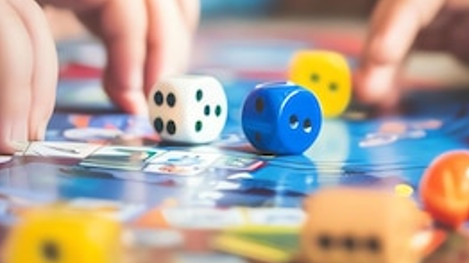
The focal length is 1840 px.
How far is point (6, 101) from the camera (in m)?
0.40
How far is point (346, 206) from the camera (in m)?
0.34
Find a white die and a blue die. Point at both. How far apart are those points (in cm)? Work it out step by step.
White die: at (188, 108), depth ~ 43.2 cm
Blue die: at (281, 118), depth ~ 42.4 cm
Offset in the image plane ~ 2.3 cm
Depth offset = 43.2 - 42.4 = 0.8 cm
Distance = sqrt(offset in the image plane**2 + depth offset**2) = sqrt(2.3**2 + 0.8**2) = 2.4 cm
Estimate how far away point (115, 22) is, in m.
0.46
